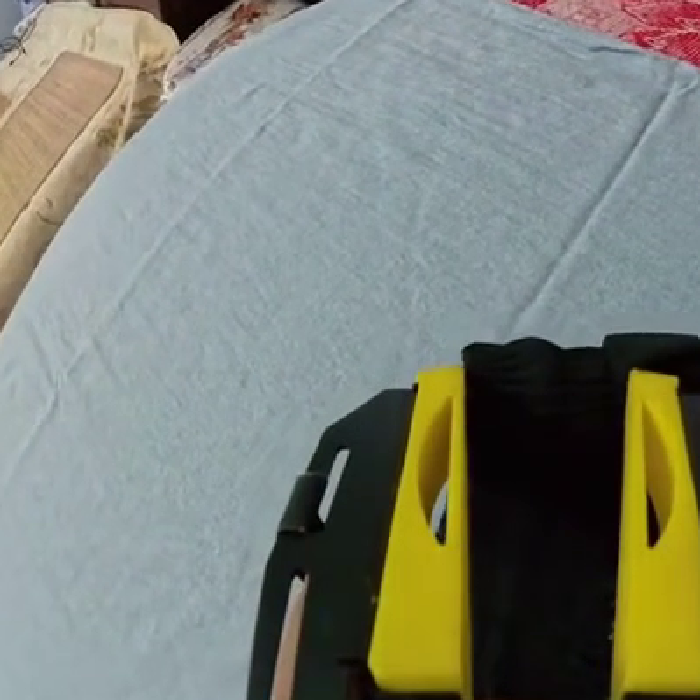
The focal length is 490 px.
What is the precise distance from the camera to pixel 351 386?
34.0 cm

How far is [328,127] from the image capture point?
45.2 cm

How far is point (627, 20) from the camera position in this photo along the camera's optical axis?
1.252 feet

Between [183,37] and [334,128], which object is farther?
[183,37]

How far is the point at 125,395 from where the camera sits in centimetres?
42.1

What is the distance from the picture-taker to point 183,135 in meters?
0.534

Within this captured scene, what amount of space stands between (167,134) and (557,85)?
0.426 m

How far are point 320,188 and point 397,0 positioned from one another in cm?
28.6

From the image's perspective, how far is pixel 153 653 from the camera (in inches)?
13.05

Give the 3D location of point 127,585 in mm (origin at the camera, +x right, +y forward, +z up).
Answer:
(-188, 359, -173)

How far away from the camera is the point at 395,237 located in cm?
37.6

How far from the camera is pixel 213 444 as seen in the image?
14.47 inches

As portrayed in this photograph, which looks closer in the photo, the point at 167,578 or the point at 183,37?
the point at 167,578

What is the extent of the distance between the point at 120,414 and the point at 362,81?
1.224 ft

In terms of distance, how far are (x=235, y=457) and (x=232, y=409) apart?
36mm

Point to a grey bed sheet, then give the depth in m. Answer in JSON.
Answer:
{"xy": [357, 227], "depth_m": 0.394}

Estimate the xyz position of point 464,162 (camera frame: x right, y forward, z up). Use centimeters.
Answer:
(8.4, 37.9, 15.3)

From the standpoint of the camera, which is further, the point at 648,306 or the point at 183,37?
the point at 183,37
